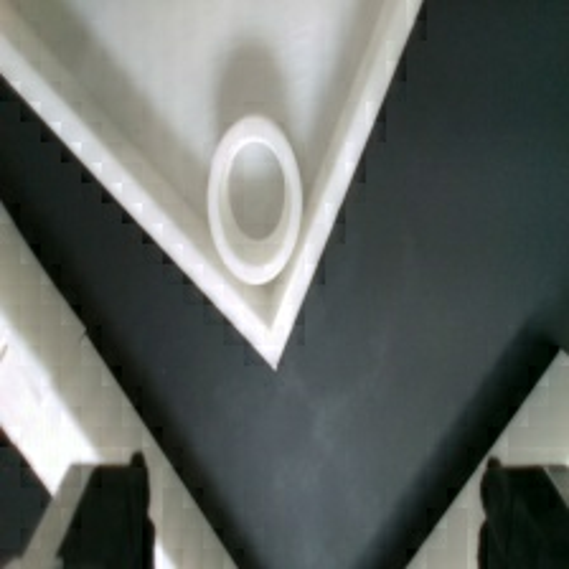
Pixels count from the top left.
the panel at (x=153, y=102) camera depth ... 16cm.
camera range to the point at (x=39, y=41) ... 15cm.
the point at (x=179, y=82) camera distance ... 16cm.
